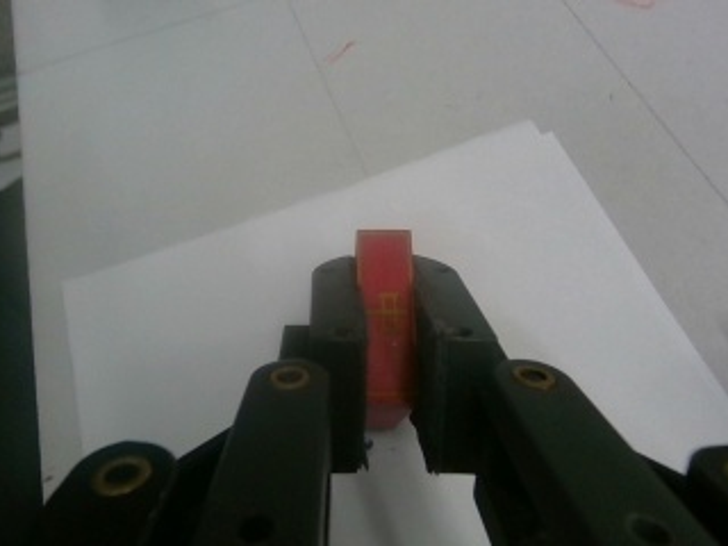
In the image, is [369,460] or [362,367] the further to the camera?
[369,460]

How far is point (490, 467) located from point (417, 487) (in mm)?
49

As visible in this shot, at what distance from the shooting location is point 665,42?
0.562 ft

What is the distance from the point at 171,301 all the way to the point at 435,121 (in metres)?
0.100

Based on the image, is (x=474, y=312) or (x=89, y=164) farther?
(x=89, y=164)

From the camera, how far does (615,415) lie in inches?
4.79

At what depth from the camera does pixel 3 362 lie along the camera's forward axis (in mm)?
138

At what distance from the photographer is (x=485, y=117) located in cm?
16.1

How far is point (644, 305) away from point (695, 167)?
50mm

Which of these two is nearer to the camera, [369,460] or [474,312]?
[474,312]

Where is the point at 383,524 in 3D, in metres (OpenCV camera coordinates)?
(0.004, 0.058, 0.114)

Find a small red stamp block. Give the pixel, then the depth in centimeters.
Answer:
(383,249), 10.1 centimeters

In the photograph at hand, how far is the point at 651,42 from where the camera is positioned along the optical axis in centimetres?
17.1

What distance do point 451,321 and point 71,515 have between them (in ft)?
0.187

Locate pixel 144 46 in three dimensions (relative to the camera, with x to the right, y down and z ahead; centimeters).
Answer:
(-8.3, -8.6, 18.1)

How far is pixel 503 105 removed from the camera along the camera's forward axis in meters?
0.163

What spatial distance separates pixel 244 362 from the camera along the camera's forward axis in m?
0.130

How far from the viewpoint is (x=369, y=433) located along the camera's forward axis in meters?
0.122
